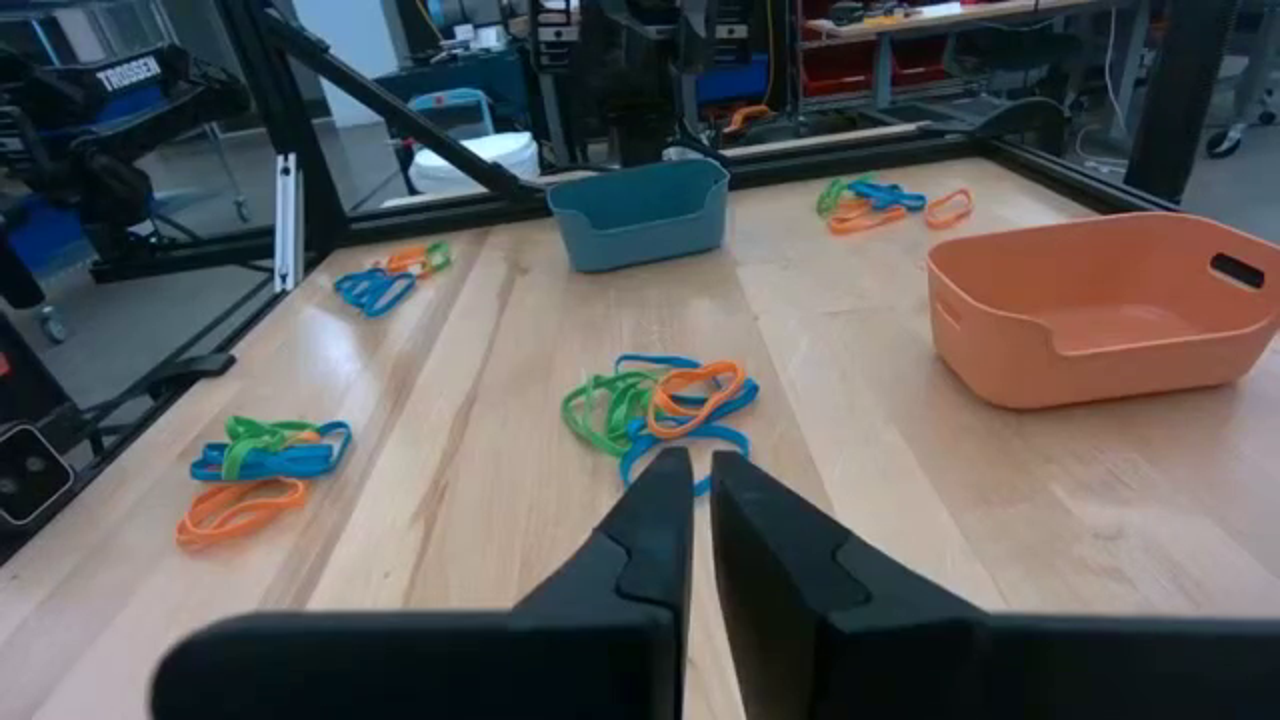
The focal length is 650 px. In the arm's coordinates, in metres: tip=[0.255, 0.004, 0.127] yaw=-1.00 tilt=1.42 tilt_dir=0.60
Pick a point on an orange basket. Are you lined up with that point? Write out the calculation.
Orange basket: pixel (1117, 307)
Going straight down, the gripper lands: below the picture
Error right in the picture ≈ 0.252 m
Error up in the picture ≈ 0.263 m
Picture right, in the arm's axes = (cos(yaw), sin(yaw)) = (cos(-1.00), sin(-1.00)) = (0.540, -0.841)
Picture up, in the arm's axes = (-sin(yaw), cos(yaw)) = (0.841, 0.540)
Move = error right × picture right + error up × picture up = 0.252 × (0.540, -0.841) + 0.263 × (0.841, 0.540) = (0.357, -0.070) m
Goal = tip + move = (0.255, 0.004) + (0.357, -0.070) = (0.612, -0.066) m
Length of the move = √(0.357² + (-0.070)²) = 0.364 m
Lined up (within 0.02 m)? 0.364 ≥ 0.02, so no
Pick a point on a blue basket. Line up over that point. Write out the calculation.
Blue basket: pixel (655, 229)
Going straight down, the gripper lands: below the picture
Error right in the picture ≈ -0.017 m
Error up in the picture ≈ 0.435 m
Picture right, in the arm's axes = (cos(yaw), sin(yaw)) = (cos(-1.00), sin(-1.00)) = (0.540, -0.841)
Picture up, in the arm's axes = (-sin(yaw), cos(yaw)) = (0.841, 0.540)
Move = error right × picture right + error up × picture up = -0.017 × (0.540, -0.841) + 0.435 × (0.841, 0.540) = (0.357, 0.249) m
Goal = tip + move = (0.255, 0.004) + (0.357, 0.249) = (0.612, 0.253) m
Length of the move = √(0.357² + 0.249²) = 0.435 m
Lined up before the move (within 0.02 m)? 0.435 ≥ 0.02, so no
